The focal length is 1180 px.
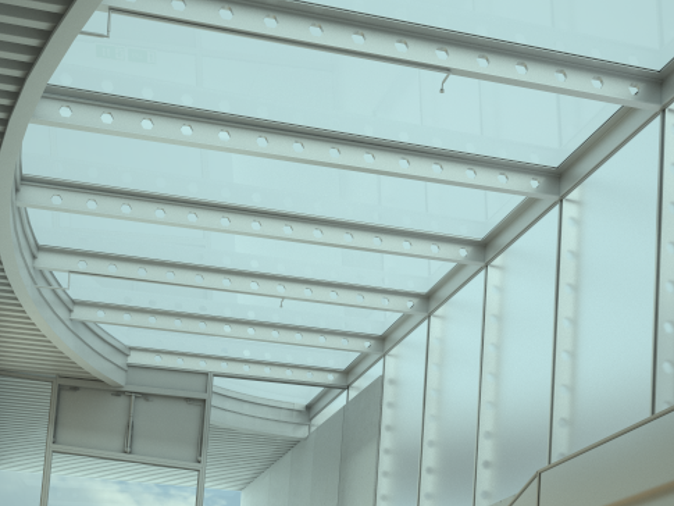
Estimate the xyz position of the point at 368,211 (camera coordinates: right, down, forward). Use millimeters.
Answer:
(308, -356, 11780)

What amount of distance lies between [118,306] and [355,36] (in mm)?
6643

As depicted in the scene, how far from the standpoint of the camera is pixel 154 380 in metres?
16.2

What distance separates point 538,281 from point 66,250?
16.5ft

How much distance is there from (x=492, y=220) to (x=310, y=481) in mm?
5884

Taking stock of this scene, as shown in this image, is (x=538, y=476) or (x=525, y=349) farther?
(x=525, y=349)

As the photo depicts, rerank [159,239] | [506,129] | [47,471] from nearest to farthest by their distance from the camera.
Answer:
[506,129], [159,239], [47,471]

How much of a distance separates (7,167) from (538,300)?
454cm

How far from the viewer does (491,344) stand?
11764mm

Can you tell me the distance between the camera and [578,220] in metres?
10.3

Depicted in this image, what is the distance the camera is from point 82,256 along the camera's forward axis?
42.7ft

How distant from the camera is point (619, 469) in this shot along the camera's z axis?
536cm

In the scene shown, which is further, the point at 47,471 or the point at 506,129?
the point at 47,471

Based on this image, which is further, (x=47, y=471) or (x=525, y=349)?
(x=47, y=471)

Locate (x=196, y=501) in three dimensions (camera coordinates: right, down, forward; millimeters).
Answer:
(-1912, 3241, 15760)

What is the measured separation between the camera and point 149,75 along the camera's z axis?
9537mm

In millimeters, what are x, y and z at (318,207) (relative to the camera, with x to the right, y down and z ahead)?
(-163, -386, 11727)

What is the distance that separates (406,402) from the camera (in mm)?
14131

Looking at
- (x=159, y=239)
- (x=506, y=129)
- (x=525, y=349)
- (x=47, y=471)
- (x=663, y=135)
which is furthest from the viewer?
(x=47, y=471)

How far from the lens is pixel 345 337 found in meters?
15.4

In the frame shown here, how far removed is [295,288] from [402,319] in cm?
175

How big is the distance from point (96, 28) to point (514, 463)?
487cm

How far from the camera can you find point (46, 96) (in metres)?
9.80
